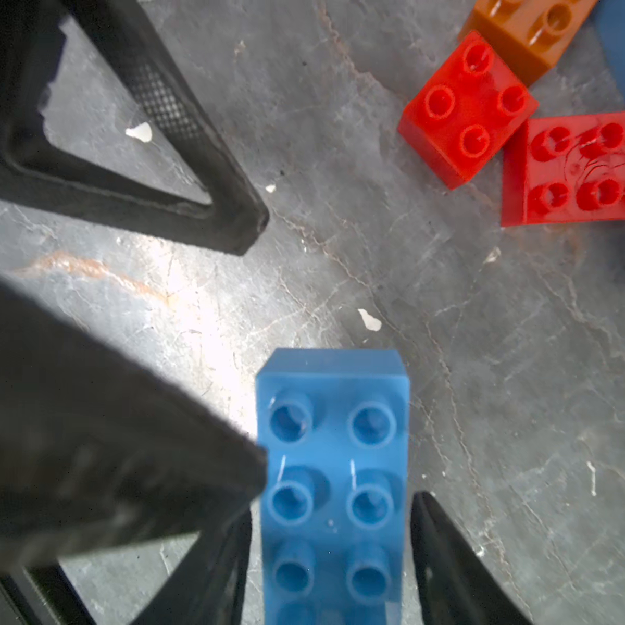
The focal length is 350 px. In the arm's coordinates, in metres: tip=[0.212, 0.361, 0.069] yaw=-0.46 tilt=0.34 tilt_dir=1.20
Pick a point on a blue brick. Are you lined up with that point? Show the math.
Blue brick: at (333, 476)
Going straight down, the gripper lands at: (331, 511)
Error right in the image ≈ 0.001 m
Error up in the image ≈ 0.021 m
Image right, in the arm's axes = (cos(yaw), sin(yaw)) = (cos(-0.46), sin(-0.46)) = (0.896, -0.444)
Image up, in the arm's axes = (-sin(yaw), cos(yaw)) = (0.444, 0.896)
Move = error right · image right + error up · image up = 0.001 · (0.896, -0.444) + 0.021 · (0.444, 0.896) = (0.010, 0.018) m
Target = tip + move = (0.212, 0.361) + (0.010, 0.018) = (0.222, 0.379) m
Length of the move = √(0.010² + 0.018²) = 0.021 m
Lined up (within 0.02 m)? 0.021 ≥ 0.02, so no
